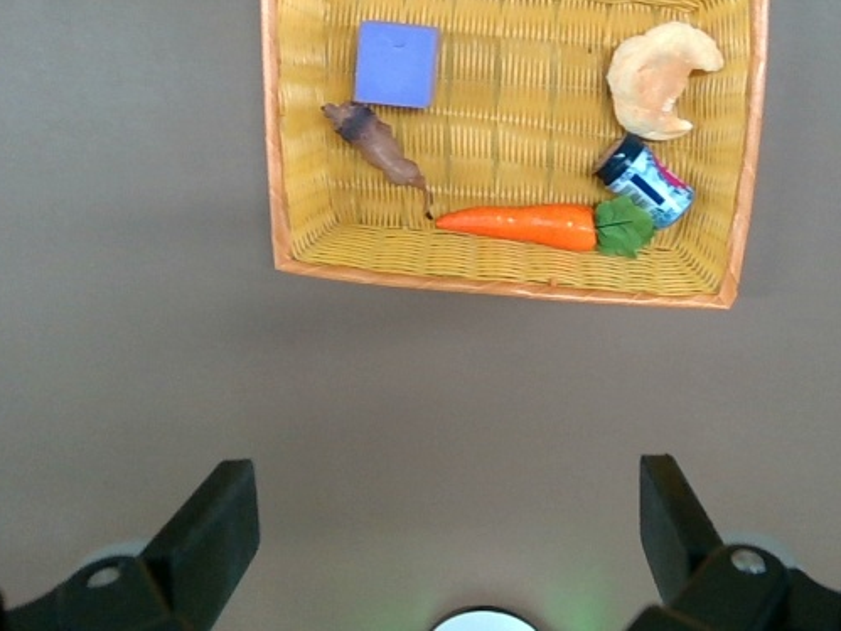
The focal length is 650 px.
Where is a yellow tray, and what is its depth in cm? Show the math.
Location: (287, 93)
Endpoints: (267, 99), (760, 129)
Size in pixels = sqrt((760 - 267)^2 + (129 - 99)^2) = 494 px
Real size ≈ 39.7 cm
Distance from the camera = focal length * real size / size in pixels = 650 * 39.7 / 494 = 52.2 cm
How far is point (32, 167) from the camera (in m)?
0.610
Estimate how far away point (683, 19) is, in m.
0.556
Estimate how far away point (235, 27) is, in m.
0.580
